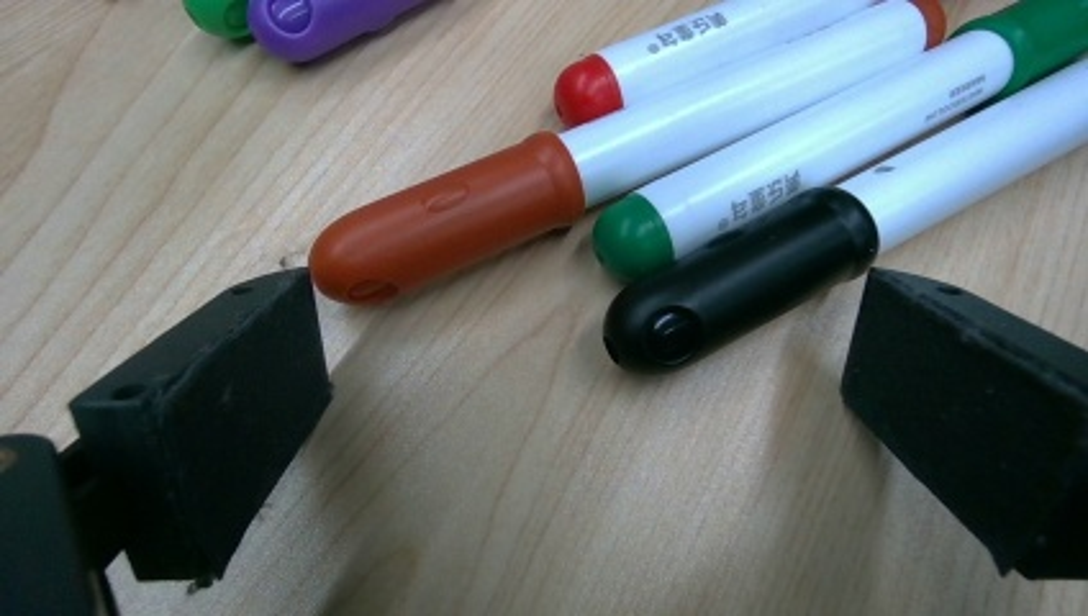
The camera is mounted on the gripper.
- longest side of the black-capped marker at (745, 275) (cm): 4.8
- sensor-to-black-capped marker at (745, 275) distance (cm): 8.6
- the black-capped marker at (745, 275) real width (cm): 1.5
